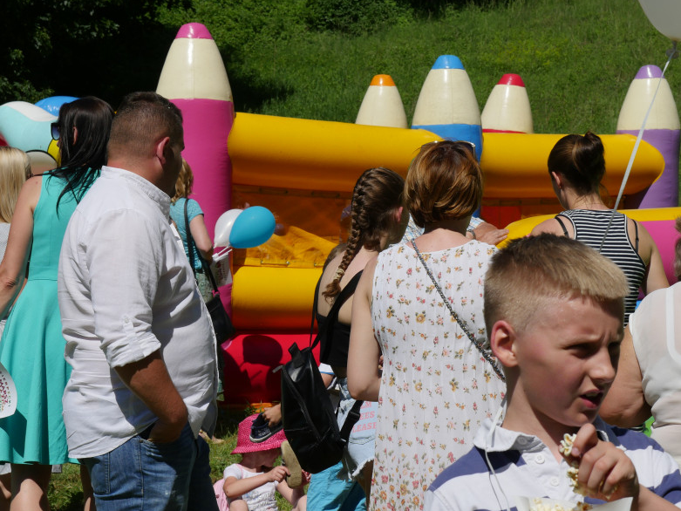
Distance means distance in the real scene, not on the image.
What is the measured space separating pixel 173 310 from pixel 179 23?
23.4m

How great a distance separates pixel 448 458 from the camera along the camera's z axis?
2.29m

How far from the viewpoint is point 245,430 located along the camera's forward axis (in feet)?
13.1

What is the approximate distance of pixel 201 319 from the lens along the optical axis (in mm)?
2422

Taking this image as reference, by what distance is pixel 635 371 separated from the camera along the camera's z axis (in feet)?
7.39

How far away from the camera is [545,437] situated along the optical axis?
1315 millimetres

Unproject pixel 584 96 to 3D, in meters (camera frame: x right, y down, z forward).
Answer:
(5.19, -3.38, 17.89)

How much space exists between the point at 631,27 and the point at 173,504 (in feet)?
69.0

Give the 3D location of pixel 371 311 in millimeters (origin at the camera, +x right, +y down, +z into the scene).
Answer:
(94, 168, 2485)

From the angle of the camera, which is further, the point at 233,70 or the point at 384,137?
the point at 233,70

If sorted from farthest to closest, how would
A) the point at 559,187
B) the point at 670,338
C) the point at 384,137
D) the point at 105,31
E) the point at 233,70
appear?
the point at 233,70 → the point at 105,31 → the point at 384,137 → the point at 559,187 → the point at 670,338

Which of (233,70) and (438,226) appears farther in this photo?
(233,70)

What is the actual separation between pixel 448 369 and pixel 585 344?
1072 mm

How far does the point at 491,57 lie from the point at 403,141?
15263 mm

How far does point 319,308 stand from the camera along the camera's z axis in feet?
10.9

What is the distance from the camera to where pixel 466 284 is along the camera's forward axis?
234 cm

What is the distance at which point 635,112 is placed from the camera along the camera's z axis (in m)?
7.84

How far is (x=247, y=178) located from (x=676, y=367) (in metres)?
3.81

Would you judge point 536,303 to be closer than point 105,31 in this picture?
Yes

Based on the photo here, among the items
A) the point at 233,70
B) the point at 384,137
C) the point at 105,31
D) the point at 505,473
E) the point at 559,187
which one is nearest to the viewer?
the point at 505,473

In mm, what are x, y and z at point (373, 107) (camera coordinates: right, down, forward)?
(273, -1218, 6909)

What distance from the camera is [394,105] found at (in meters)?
6.98

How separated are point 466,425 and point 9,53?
13861mm
